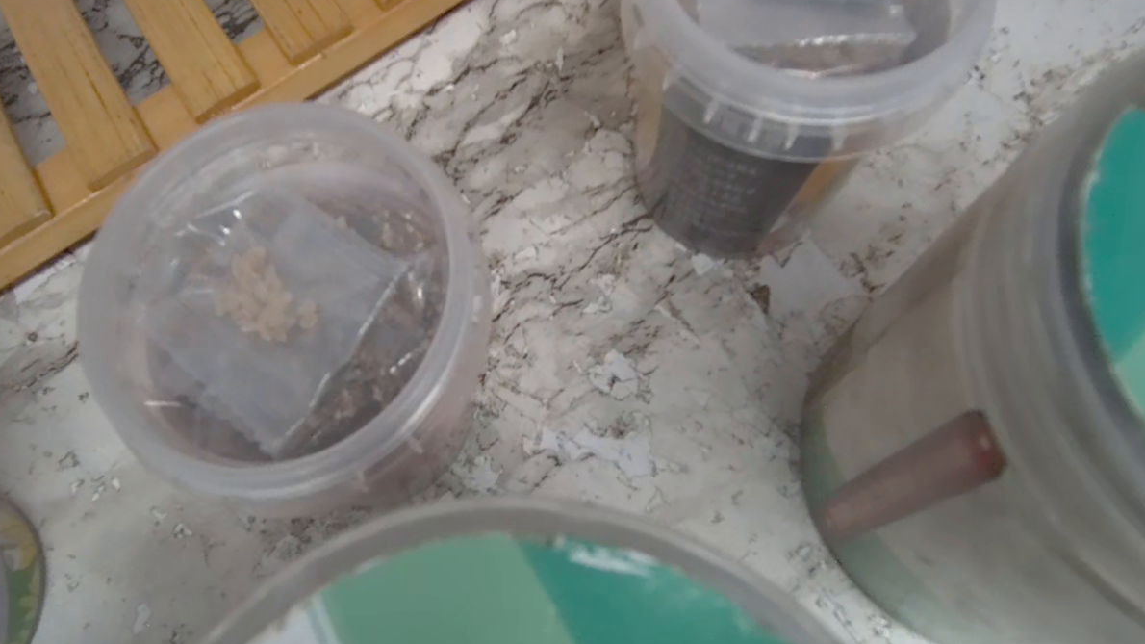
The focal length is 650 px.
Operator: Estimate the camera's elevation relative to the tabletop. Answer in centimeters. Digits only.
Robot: 16.4
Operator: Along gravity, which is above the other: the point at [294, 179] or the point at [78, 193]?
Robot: point at [294, 179]
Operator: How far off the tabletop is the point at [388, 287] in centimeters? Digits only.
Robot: 6.0
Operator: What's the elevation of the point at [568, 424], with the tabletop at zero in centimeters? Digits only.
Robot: 0.0
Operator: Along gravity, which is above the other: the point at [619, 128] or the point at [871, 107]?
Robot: point at [871, 107]
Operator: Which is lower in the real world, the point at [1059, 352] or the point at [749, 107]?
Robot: point at [749, 107]
